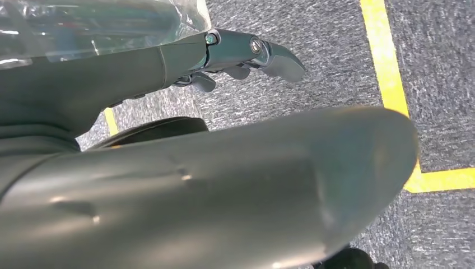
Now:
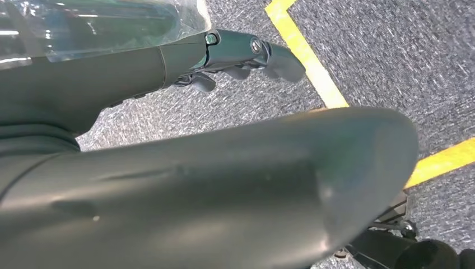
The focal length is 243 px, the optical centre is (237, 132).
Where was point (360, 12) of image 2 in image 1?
out of view
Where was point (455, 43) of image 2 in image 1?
out of view
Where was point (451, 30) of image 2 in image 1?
out of view
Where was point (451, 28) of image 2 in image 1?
out of view
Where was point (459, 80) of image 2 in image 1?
out of view
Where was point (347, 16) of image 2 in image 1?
out of view
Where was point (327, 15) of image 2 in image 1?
out of view
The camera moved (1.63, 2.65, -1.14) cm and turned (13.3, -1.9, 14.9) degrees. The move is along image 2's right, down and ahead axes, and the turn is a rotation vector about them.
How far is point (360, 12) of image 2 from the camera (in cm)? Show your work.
In image 1: out of view, so can't triangulate
Depth: about 46.1 cm
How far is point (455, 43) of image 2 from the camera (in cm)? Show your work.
In image 1: out of view, so can't triangulate
Depth: about 40.2 cm
